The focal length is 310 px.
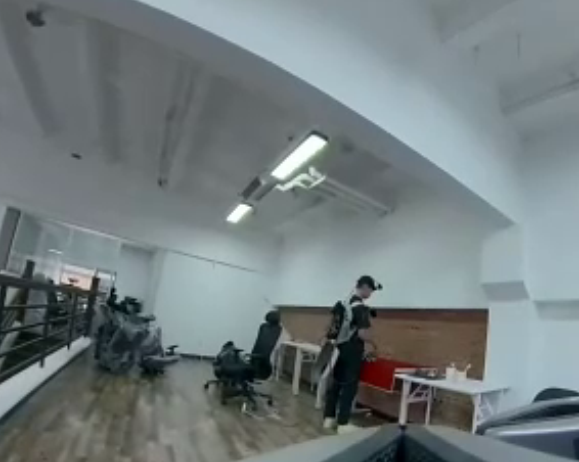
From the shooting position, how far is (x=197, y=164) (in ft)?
17.664

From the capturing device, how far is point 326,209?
5.589 meters

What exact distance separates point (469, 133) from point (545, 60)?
3.152 feet

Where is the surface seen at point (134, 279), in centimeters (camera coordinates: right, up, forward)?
(-335.9, -93.4, 669.5)

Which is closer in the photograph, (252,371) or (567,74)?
(567,74)

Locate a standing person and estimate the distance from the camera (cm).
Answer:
(346, 356), 296.7 cm

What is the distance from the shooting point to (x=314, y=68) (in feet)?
4.792

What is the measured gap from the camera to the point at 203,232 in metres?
6.350

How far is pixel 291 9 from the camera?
4.882 ft

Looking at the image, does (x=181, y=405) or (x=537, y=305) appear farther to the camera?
(x=181, y=405)

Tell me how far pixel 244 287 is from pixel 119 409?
372.0 centimetres

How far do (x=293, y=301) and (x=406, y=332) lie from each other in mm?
2824

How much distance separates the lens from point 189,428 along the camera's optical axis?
2.487 m

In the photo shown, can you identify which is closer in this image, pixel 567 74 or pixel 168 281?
pixel 567 74

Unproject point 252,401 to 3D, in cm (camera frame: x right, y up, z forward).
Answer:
(-54.1, -201.0, 348.0)

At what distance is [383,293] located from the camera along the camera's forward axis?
145.07 inches

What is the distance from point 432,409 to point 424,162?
8.101 ft

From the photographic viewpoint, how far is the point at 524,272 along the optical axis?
1884 millimetres
